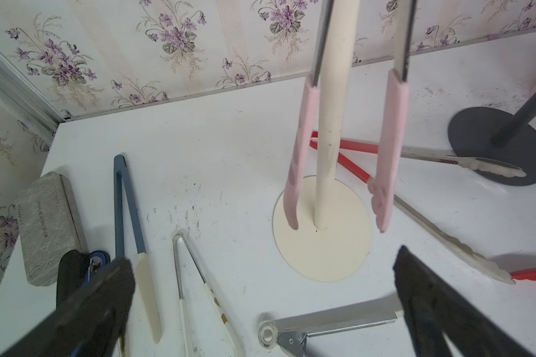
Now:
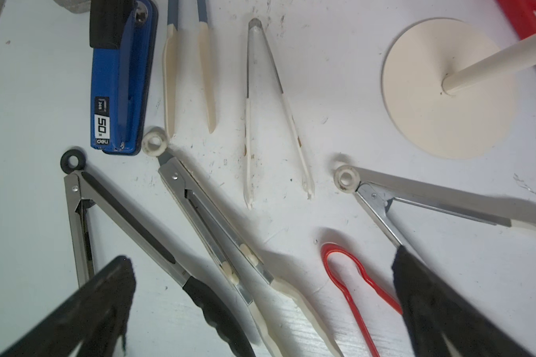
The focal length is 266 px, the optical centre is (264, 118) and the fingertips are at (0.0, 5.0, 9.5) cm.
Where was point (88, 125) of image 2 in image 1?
out of view
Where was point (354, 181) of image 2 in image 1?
[274, 335]
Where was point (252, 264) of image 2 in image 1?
out of view
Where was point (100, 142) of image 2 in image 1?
out of view
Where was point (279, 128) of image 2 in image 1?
[212, 312]
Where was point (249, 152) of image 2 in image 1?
[191, 347]
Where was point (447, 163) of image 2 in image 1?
[340, 284]
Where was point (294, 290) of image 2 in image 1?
out of view
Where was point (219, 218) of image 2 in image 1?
out of view
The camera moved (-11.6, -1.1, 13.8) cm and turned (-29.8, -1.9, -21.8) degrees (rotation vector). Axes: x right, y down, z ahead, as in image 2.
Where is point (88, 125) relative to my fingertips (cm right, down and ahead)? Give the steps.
Match in image 1: out of view, so can't triangulate
Depth by eye ≈ 26.3 cm
Right of the camera = (x - centre x) × depth / focal length = (88 - 264) × 26.3 / 266 = -17.4 cm
Down from the camera = (y - centre y) × depth / focal length = (125 - 118) × 26.3 / 266 = 0.7 cm
From the fingertips = (right, down, depth) - fingertips = (-17.4, 0.7, 26.3) - (0.0, 5.0, 9.5) = (-17.4, -4.3, 16.8) cm
If I closed now, would that point be between the fingertips? no
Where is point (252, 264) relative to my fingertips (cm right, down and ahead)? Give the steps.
Match in image 1: out of view, so can't triangulate
Depth by eye ≈ 23.0 cm
Right of the camera ≈ -1.0 cm
Down from the camera ≈ 11.9 cm
From the fingertips = (right, down, depth) - fingertips = (-1.0, 11.9, 23.0) - (0.0, 5.0, 9.5) = (-1.0, 6.9, 13.5) cm
If I closed now, would that point be between the fingertips? no
